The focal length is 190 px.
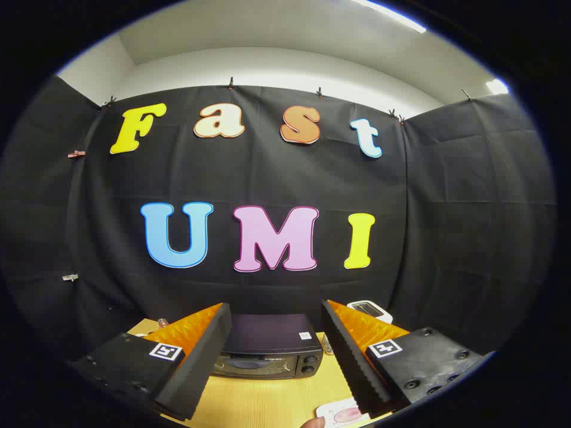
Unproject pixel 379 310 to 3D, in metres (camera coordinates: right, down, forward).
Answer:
(0.375, 0.426, 0.615)

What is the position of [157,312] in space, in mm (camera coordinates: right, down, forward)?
(-607, 533, 663)

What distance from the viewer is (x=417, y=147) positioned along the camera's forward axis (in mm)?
984

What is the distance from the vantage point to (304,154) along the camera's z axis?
0.87 metres

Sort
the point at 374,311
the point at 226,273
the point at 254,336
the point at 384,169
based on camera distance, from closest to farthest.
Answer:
the point at 254,336 → the point at 374,311 → the point at 226,273 → the point at 384,169

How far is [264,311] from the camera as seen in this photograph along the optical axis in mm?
779

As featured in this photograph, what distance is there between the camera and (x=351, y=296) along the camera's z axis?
877 millimetres

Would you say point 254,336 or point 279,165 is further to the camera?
point 279,165

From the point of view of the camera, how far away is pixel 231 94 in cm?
80.0

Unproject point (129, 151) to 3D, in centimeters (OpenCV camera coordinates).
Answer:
(-74.5, -36.2, 66.9)

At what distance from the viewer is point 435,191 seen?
881mm

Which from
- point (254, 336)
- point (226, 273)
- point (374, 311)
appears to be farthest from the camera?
point (226, 273)

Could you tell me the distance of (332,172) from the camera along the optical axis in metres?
0.90

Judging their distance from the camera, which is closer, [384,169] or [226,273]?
[226,273]

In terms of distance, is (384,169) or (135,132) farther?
(384,169)

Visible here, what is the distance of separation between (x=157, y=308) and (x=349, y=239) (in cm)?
100.5

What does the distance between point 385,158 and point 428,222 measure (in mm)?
493

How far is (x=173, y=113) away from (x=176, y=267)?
0.85 meters

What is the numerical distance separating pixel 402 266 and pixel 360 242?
38.6 centimetres

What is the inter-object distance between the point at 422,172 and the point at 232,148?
1.08m

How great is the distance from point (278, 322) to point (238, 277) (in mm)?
301

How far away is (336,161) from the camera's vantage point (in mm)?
907

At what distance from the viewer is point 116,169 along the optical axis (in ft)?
2.14
